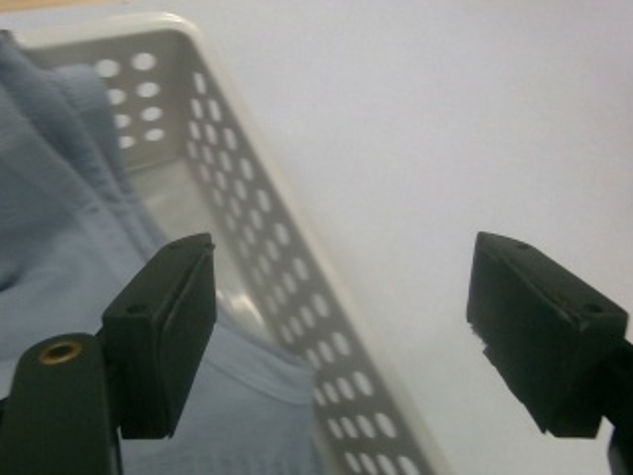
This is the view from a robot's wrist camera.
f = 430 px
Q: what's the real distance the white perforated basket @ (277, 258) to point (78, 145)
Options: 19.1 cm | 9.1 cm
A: 9.1 cm
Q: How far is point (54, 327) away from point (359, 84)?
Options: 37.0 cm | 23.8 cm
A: 23.8 cm
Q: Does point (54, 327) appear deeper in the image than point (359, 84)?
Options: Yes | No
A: No
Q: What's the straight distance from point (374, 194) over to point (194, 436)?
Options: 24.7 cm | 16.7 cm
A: 16.7 cm
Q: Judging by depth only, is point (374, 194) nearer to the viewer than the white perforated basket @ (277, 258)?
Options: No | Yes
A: No
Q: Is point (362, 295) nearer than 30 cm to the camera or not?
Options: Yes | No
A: Yes
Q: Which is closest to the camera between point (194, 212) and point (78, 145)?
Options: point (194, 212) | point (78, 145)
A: point (78, 145)
